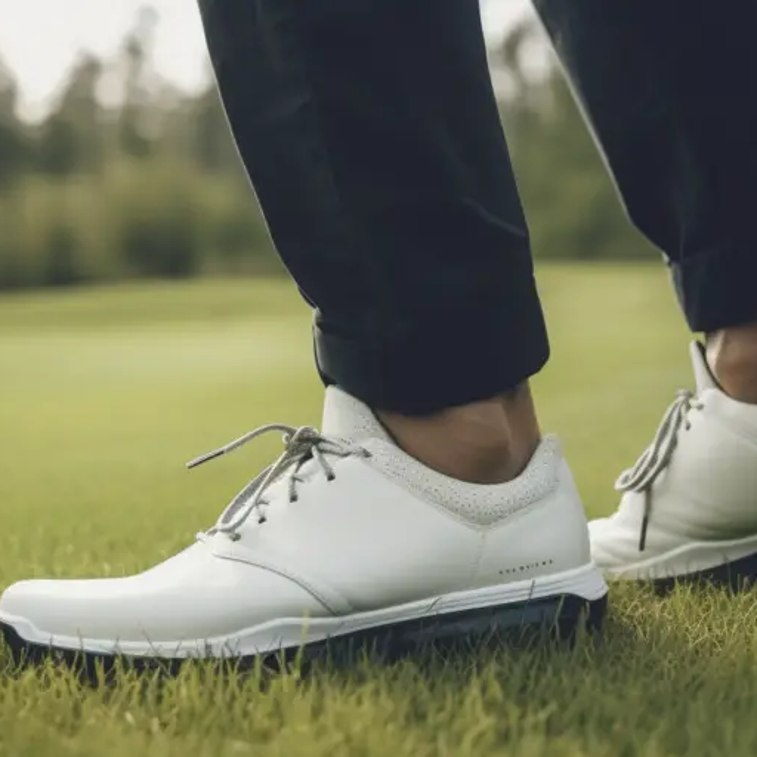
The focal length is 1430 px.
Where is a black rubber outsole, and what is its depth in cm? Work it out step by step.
Position in the image: (357, 640)
Endpoints: (17, 663), (606, 612)
Size in pixels = sqrt((606 - 17)**2 + (663 - 612)**2) = 591 px
Physical size ~ 28.4 cm
Distance from the camera = focal length * physical size / size in pixels = 1430 * 28.4 / 591 = 68.7 cm
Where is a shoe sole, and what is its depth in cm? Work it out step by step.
Position in the image: (343, 630)
Endpoints: (12, 657), (606, 606)
Size in pixels = sqrt((606 - 12)**2 + (657 - 606)**2) = 596 px
Physical size ~ 28.6 cm
Distance from the camera = focal length * physical size / size in pixels = 1430 * 28.6 / 596 = 68.6 cm
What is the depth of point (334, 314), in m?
0.690
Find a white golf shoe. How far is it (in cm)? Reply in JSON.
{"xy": [339, 562], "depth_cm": 68.4}
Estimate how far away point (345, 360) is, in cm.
69.6
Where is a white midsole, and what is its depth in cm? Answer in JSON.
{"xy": [320, 627], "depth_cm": 68.1}
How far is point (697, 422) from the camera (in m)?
0.828
